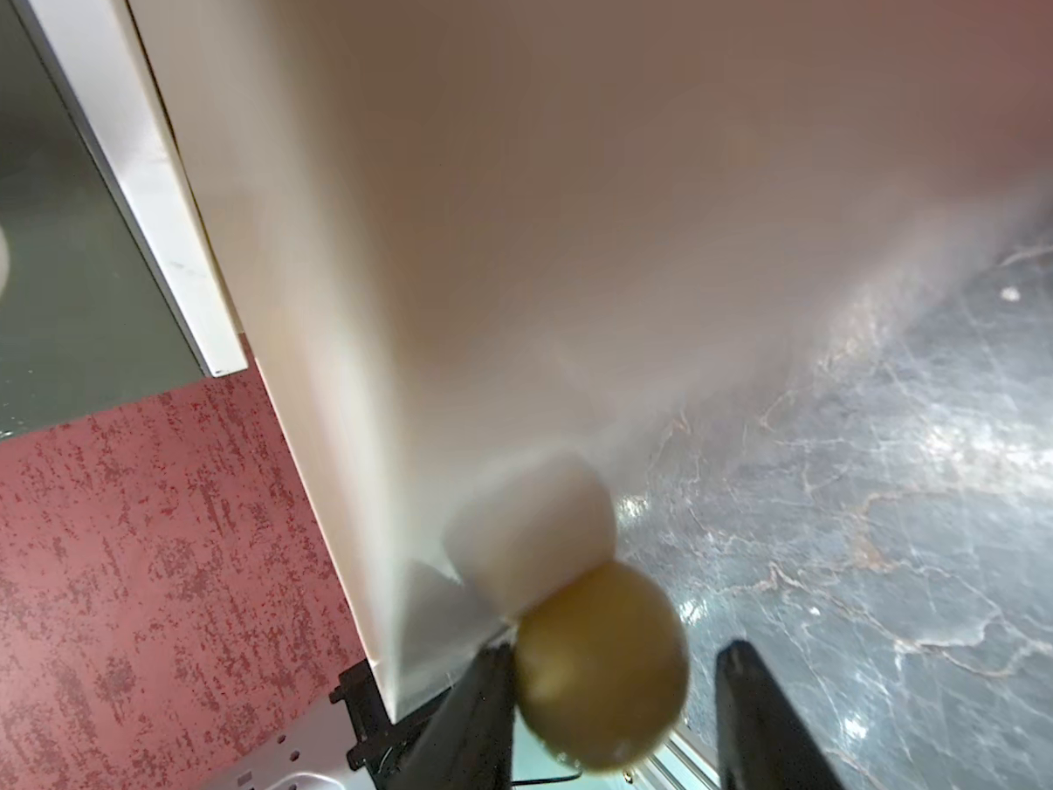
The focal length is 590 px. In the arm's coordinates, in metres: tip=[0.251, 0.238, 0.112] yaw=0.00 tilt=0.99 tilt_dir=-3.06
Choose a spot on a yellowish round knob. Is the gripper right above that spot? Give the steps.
Yellowish round knob: at (601, 671)
Spot straight below the gripper: (609, 679)
Offset right in the image ≈ 0.003 m
Offset up in the image ≈ 0.010 m
Image right, in the arm's axes = (cos(yaw), sin(yaw)) = (cos(0.00), sin(0.00)) = (1.000, 0.000)
Image up, in the arm's axes = (-sin(yaw), cos(yaw)) = (0.000, 1.000)
Move = offset right · image right + offset up · image up = 0.003 · (1.000, 0.000) + 0.010 · (0.000, 1.000) = (0.003, 0.010) m
Goal = tip + move = (0.251, 0.238) + (0.003, 0.010) = (0.254, 0.248) m
Distance to move = √(0.003² + 0.010²) = 0.010 m
Lined up (within 0.02 m)? 0.010 < 0.02, so yes
